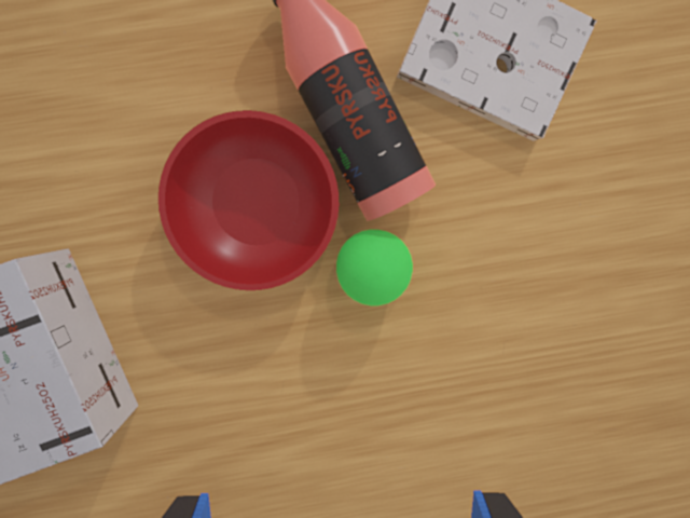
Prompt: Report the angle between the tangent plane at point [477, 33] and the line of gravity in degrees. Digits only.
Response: 90

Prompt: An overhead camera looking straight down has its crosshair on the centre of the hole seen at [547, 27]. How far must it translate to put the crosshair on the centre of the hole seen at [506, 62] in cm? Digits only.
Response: 4

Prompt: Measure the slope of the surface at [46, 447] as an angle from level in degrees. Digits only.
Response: 0

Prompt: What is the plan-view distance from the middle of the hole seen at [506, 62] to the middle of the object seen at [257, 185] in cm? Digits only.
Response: 21

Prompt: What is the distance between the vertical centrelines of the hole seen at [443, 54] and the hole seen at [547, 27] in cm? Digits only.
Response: 8

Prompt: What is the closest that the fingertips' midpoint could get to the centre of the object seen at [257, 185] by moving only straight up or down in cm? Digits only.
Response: 9

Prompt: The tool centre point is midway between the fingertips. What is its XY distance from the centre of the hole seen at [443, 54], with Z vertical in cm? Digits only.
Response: 20

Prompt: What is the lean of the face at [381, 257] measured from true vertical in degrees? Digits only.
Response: 67

